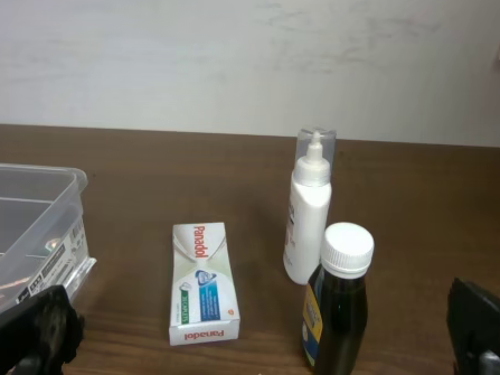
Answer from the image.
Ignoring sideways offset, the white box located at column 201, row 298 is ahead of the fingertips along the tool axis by 5.6 in.
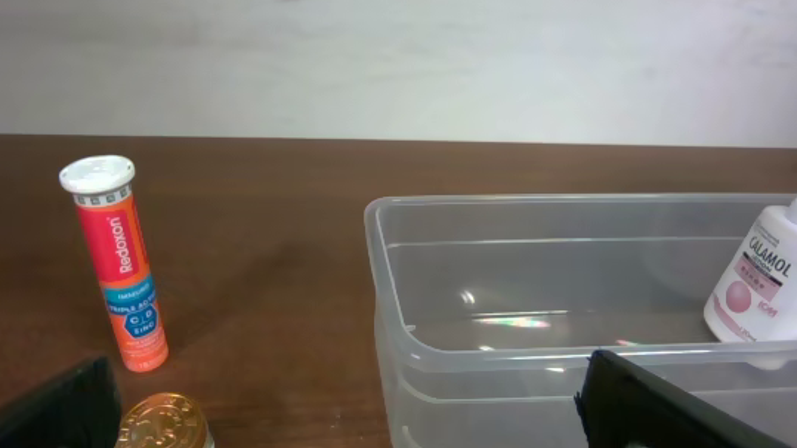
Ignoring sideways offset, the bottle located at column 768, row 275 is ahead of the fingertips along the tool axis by 6.8 in.
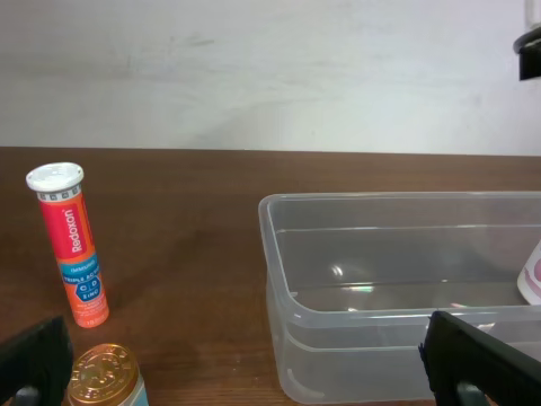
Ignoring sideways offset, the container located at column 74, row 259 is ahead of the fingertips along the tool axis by 5.9 in.
